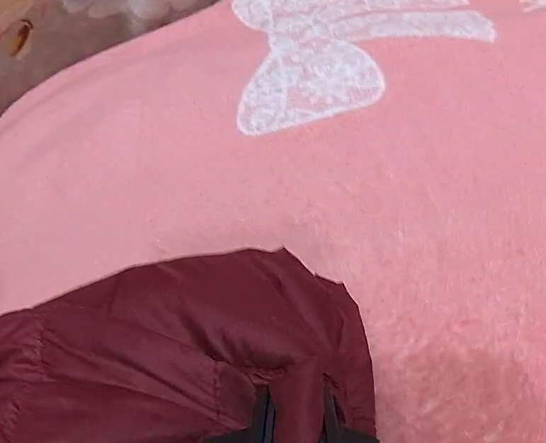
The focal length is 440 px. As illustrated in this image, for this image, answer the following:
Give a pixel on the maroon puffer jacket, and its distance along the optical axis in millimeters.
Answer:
(125, 383), 119 millimeters

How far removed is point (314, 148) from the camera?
0.262 meters

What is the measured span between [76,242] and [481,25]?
0.347 m

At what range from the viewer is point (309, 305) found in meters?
0.131

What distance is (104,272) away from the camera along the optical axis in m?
0.265

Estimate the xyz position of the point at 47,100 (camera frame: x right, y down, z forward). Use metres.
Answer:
(-0.264, -0.151, 0.458)

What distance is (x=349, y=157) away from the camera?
0.246 metres

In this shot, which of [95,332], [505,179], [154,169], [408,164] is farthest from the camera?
[154,169]

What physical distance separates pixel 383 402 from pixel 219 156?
0.196m

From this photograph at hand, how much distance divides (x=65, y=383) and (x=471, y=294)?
15.5cm

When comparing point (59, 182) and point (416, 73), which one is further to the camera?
point (59, 182)

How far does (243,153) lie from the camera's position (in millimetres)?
285

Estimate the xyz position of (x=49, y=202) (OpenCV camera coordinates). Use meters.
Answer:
(-0.193, -0.023, 0.346)

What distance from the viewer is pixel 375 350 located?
0.164 meters

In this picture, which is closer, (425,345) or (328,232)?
(425,345)

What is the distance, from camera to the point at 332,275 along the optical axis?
19.7cm

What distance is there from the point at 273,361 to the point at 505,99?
216 millimetres

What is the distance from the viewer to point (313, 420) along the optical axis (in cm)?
9.4
